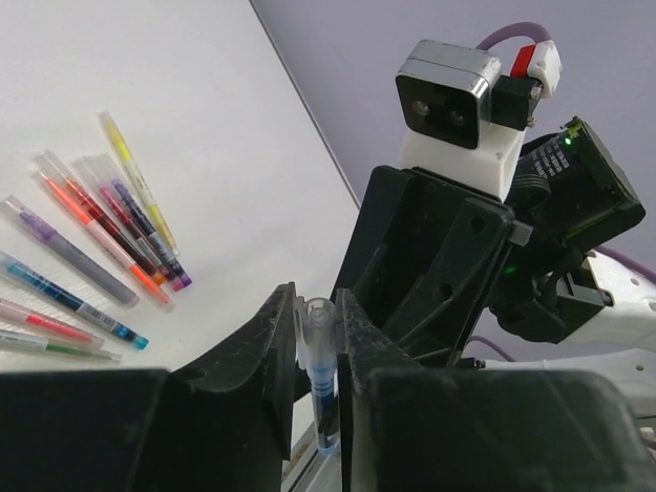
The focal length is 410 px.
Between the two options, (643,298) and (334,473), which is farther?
(334,473)

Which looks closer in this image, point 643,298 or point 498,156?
point 498,156

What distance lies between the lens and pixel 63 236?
320mm

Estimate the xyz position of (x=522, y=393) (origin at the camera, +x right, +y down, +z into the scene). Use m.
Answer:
(0.015, 0.012, 0.032)

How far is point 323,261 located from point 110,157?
302 mm

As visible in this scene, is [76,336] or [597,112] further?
[597,112]

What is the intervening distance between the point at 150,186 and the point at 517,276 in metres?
0.34

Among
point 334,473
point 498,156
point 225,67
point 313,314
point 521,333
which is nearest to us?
point 313,314

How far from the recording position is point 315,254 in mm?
575

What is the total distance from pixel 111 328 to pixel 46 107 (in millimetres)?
198

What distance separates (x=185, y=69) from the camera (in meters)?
0.51

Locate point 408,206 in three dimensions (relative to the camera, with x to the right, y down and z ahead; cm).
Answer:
(4.1, -2.0, 20.6)

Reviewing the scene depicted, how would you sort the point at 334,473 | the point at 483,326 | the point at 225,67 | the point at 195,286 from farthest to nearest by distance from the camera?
the point at 483,326
the point at 225,67
the point at 334,473
the point at 195,286

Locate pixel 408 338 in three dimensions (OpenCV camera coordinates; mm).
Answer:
(36, 42, 184)

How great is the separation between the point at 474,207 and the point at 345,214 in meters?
0.51

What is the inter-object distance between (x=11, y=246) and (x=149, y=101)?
0.22 meters

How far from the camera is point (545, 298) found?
0.27m

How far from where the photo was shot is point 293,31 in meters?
0.75

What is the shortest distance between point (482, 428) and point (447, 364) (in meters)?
0.18

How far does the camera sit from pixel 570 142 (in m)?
0.23

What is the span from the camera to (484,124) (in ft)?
0.60

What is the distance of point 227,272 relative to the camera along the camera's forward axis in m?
0.44

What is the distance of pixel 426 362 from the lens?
0.660 feet
